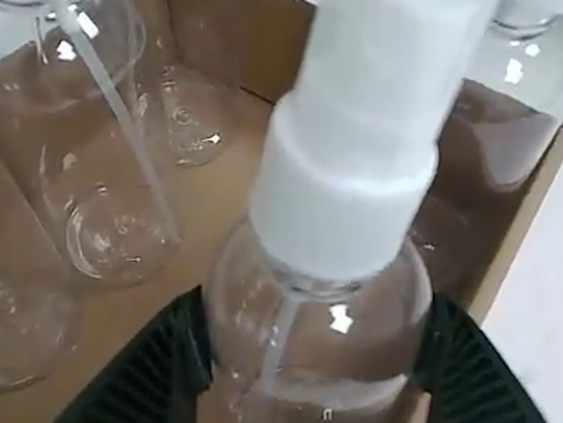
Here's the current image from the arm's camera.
Comparing how far the spot at pixel (280,64) and the spot at pixel (4,401) are from the camera, the nearer is the spot at pixel (4,401).
The spot at pixel (538,253) appears at a camera distance of 8.2 in.
The actual distance between the spot at pixel (280,64) and the spot at pixel (143,251) is close to 3.4 in.
The camera sees the spot at pixel (143,251) at a depth of 7.9 in.
Straight-line distance, the spot at pixel (285,355) to the spot at pixel (296,302): 0.5 in.
